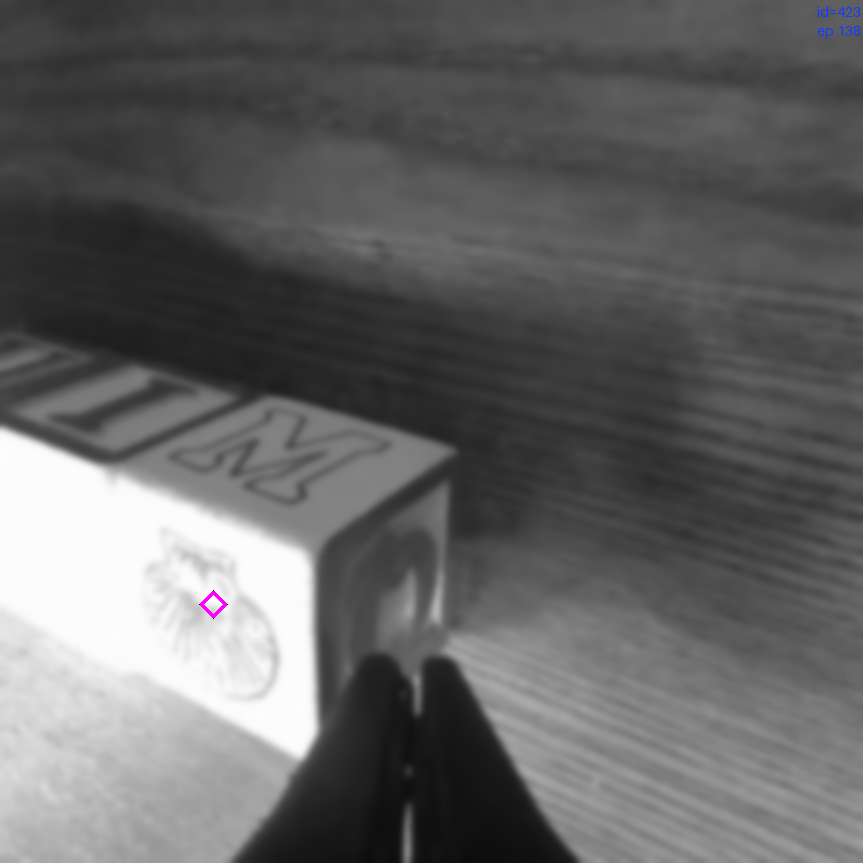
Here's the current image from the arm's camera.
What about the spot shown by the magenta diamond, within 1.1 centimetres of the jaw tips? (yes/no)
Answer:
no
